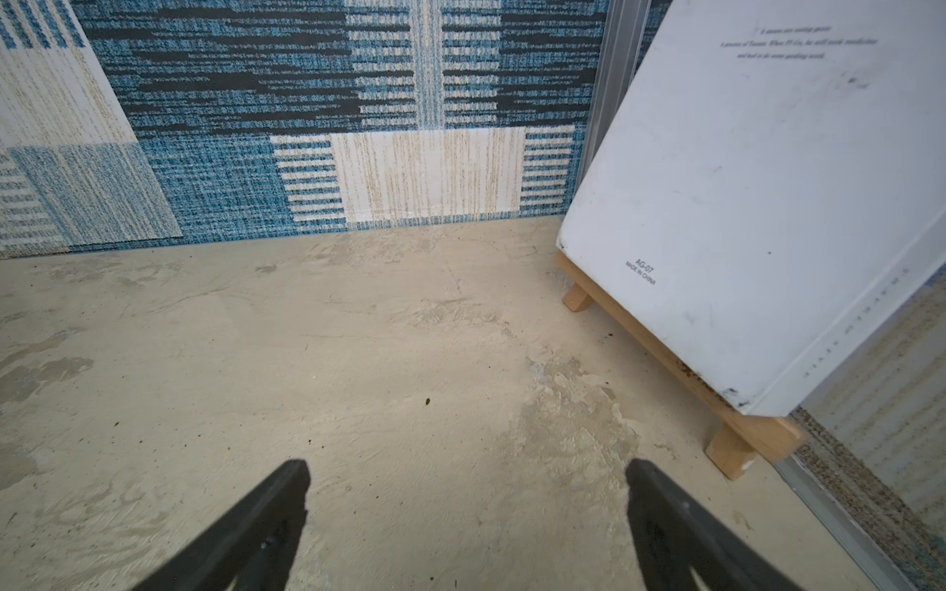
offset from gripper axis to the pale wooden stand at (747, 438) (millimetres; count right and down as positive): (148, 56)
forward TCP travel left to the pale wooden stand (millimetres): 64
